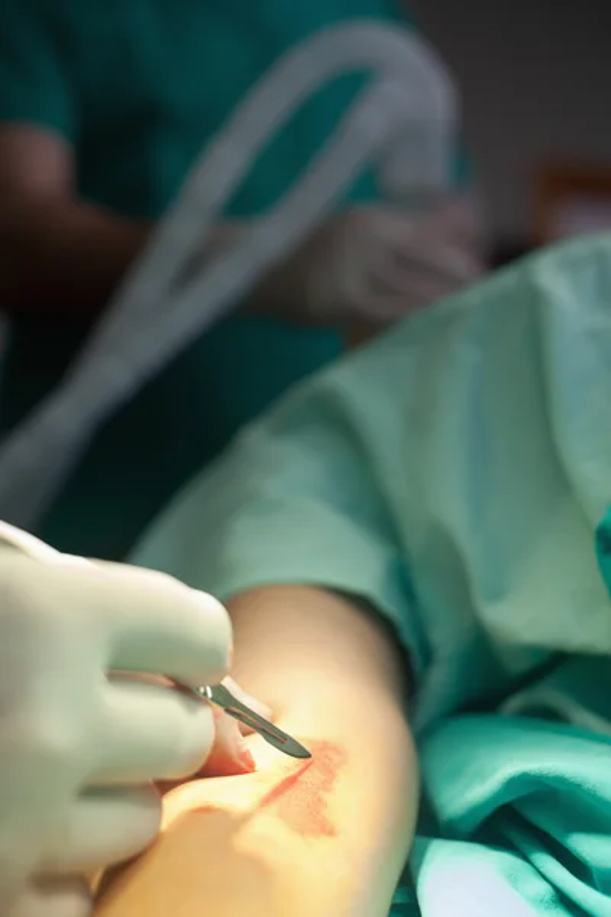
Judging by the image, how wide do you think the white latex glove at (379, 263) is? 0.09 m
